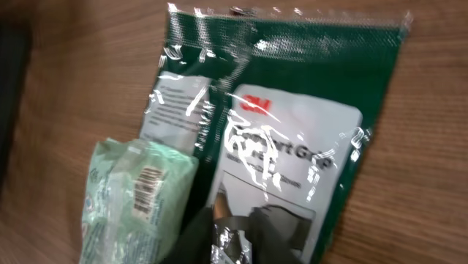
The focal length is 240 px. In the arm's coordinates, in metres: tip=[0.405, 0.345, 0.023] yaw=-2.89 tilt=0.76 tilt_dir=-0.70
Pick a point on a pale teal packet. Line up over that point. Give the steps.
Pale teal packet: at (142, 172)
Spot straight below the gripper: (263, 207)
Offset right in the picture ≈ -0.062 m
Offset up in the picture ≈ 0.018 m
Picture right, in the arm's axes = (cos(yaw), sin(yaw)) = (cos(-2.89), sin(-2.89)) = (-0.969, -0.249)
Picture up, in the arm's axes = (-sin(yaw), cos(yaw)) = (0.249, -0.969)
Move = offset right · picture right + offset up · picture up = -0.062 · (-0.969, -0.249) + 0.018 · (0.249, -0.969) = (0.065, -0.002) m
Target = tip + move = (0.405, 0.345) + (0.065, -0.002) = (0.470, 0.343) m
Distance to move = √(0.065² + (-0.002)²) = 0.065 m
Lined up already (within 0.02 m)? 0.065 ≥ 0.02, so no
